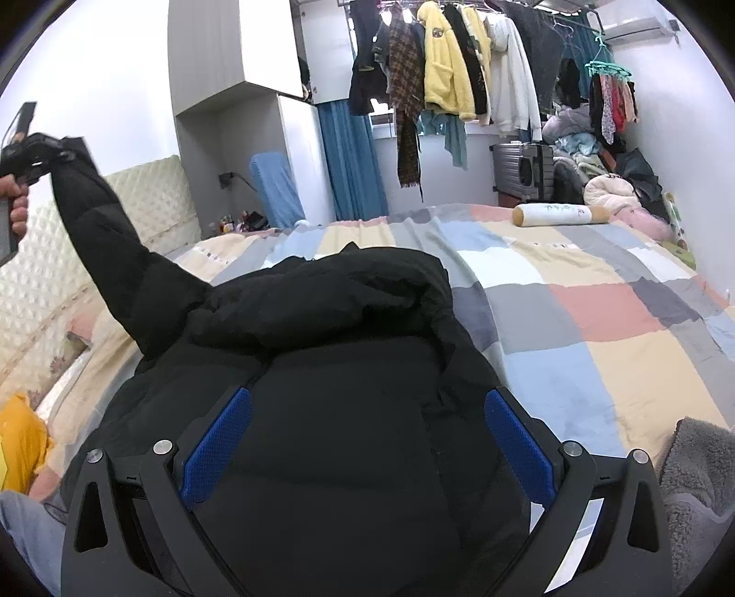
Prompt: What distance is the point at (200, 265) from the camera at, in m?
Response: Approximately 0.788 m.

Prompt: The point at (371, 300) is how far from the camera, in m?
Response: Approximately 0.317 m.

Prompt: Please tell me the depth of the point at (503, 490) as seen from the camera. Measure in m.
Response: Approximately 0.161 m.

Prompt: How far is the point at (347, 410) from me, looking through this camera, in m?
Response: Approximately 0.256 m.

